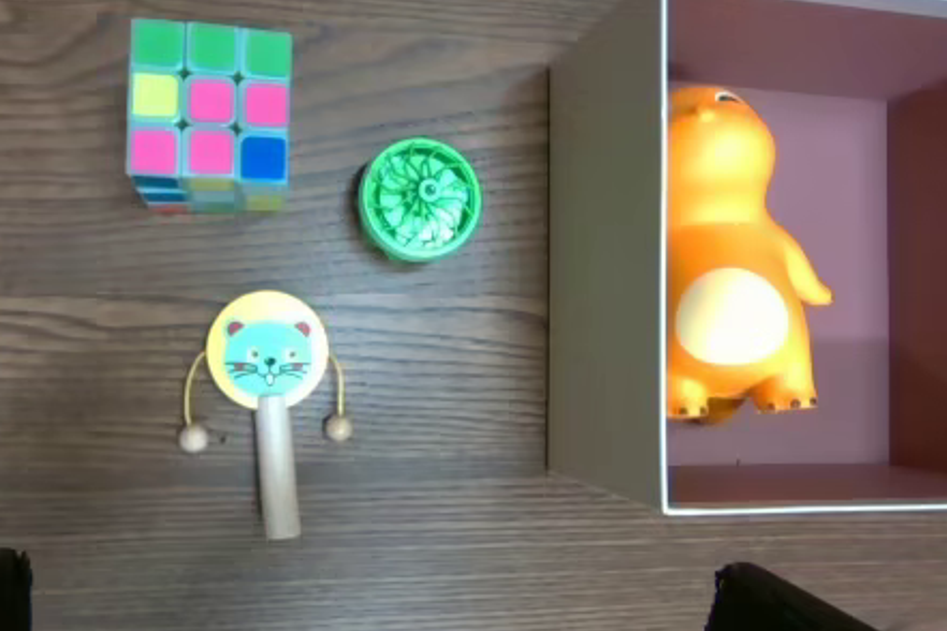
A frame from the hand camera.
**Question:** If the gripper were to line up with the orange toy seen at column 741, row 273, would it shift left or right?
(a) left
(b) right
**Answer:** b

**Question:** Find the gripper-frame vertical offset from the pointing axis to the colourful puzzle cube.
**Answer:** up by 0.8in

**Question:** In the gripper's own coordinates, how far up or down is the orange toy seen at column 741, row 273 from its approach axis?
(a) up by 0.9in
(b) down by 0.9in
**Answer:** b

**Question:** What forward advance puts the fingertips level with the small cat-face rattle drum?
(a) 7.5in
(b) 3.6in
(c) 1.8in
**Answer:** a

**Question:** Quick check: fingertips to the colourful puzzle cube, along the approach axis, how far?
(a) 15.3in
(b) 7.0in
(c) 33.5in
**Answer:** b

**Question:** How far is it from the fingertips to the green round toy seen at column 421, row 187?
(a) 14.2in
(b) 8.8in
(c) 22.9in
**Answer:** b

